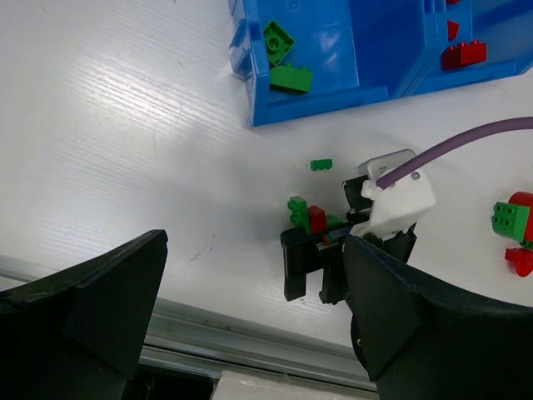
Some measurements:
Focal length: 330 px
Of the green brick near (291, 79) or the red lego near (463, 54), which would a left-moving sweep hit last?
The green brick
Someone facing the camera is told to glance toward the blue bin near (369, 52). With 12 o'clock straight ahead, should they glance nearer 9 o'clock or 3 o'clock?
9 o'clock
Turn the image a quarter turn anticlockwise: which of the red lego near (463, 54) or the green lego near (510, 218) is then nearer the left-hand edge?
The red lego
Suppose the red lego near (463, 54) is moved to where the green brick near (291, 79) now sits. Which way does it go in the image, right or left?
Left
